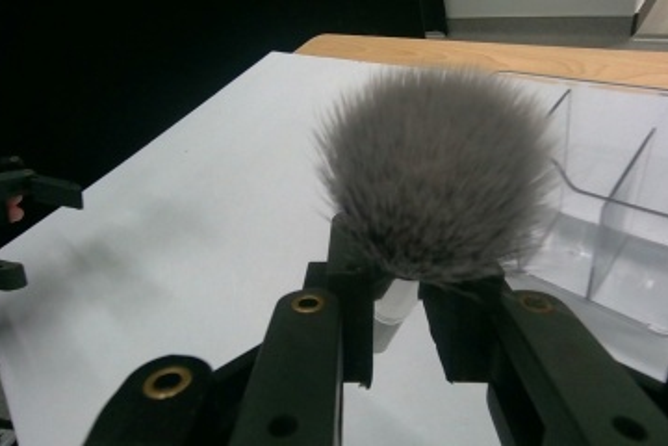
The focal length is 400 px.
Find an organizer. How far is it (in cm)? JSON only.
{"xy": [648, 197], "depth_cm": 22.9}
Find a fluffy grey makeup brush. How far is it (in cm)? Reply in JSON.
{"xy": [433, 144], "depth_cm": 7.3}
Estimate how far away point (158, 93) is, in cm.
97.1
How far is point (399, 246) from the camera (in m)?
0.074
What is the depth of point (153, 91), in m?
0.961
